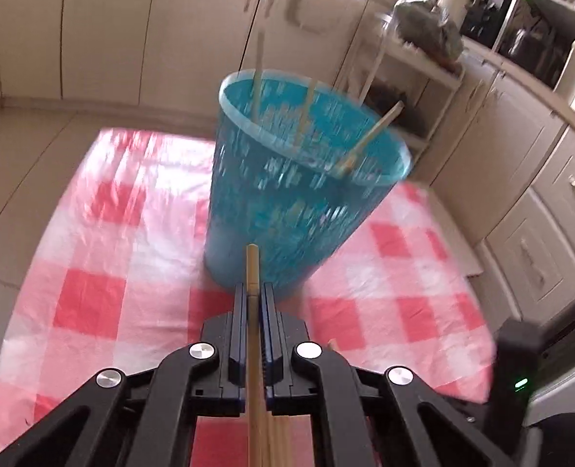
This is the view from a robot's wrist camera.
Comparing how far the spot at (x=29, y=227) and the checked tabletop at pixel (x=105, y=289) are from the camera, the nearer is the checked tabletop at pixel (x=105, y=289).
The estimated depth of the spot at (x=438, y=21) from the camera is sixty-five centimetres.
The spot at (x=175, y=165) and the checked tabletop at pixel (x=105, y=289) are eighteen centimetres apart.
The z-distance from the camera to the spot at (x=33, y=75) is seventy-eight centimetres.
The camera is separated from the spot at (x=144, y=271) by twenty-three centimetres.
